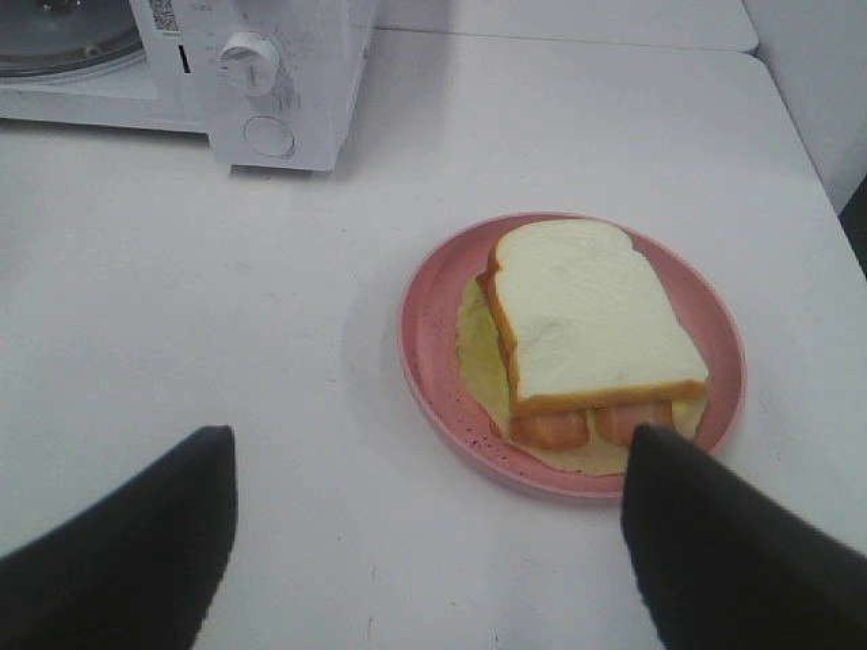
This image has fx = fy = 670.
<question>How far apart are the jaw tips and the plate at (431, 355), in millimeters? A rough figure will do.</question>
<answer>I'd put it at 304 millimetres.</answer>
